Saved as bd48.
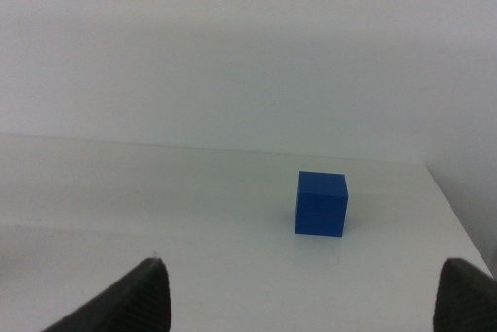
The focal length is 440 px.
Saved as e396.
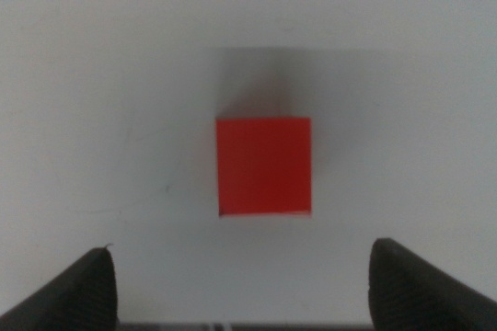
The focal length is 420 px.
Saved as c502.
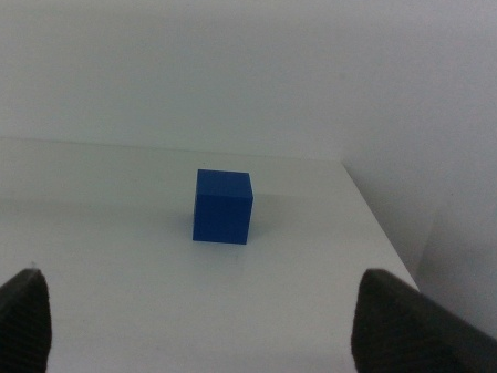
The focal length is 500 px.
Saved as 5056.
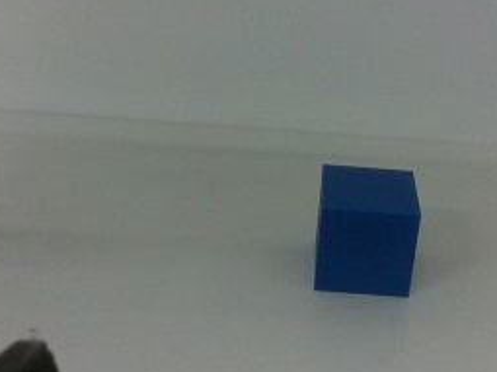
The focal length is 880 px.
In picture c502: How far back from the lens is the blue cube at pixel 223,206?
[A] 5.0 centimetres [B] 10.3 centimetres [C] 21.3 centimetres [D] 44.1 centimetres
D
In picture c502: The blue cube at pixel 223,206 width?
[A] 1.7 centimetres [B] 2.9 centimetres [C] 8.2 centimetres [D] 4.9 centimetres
D
